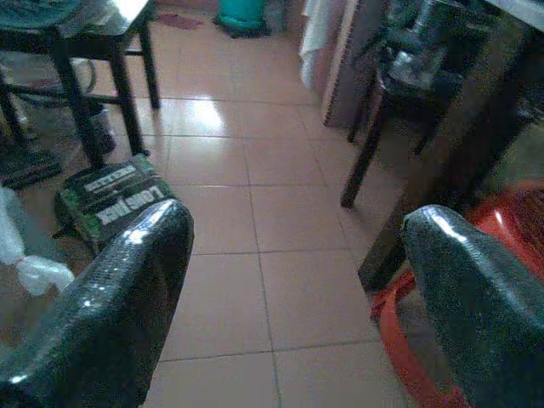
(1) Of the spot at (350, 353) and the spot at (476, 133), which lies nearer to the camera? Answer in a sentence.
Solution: Comparing the spot at (350, 353) and the spot at (476, 133), the smaller distance from the camera belongs to the spot at (476, 133).
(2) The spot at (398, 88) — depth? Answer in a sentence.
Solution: The depth of the spot at (398, 88) is 35 inches.
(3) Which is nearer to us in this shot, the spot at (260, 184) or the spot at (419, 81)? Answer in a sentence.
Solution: For the spot at (260, 184) versus the spot at (419, 81), closer to the camera is the spot at (419, 81).
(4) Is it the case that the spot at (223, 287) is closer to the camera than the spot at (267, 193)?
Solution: yep
